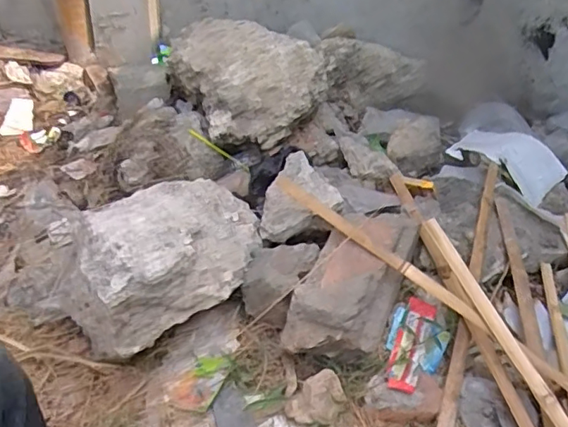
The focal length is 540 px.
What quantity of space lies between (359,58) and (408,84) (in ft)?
0.570

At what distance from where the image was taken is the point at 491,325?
906mm

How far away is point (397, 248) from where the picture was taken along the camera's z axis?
0.992 meters

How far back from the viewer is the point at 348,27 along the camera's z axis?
4.795 ft

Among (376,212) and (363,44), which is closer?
(376,212)

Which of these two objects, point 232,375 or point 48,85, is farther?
point 48,85

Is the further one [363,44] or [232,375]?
[363,44]

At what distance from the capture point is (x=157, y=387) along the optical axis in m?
0.924

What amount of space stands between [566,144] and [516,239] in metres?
0.513

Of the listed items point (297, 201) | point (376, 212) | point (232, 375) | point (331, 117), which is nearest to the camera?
point (232, 375)

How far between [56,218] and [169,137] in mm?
281

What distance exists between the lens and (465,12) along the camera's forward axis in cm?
142.6

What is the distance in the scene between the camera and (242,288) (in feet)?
3.171

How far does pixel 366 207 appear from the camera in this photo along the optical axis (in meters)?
1.154

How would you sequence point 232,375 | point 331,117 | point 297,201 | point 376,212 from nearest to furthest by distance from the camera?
point 232,375, point 297,201, point 376,212, point 331,117

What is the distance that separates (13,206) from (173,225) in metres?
0.454

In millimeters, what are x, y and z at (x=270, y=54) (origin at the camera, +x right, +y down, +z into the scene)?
(-30, -360, 1217)

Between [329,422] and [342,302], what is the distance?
0.187 m

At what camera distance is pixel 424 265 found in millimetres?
1083

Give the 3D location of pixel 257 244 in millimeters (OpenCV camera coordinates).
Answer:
(-49, 58, 1036)

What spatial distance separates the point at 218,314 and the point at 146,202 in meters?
0.239

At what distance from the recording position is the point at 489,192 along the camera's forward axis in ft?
3.923

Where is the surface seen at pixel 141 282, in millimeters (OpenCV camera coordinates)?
(-211, 102, 831)
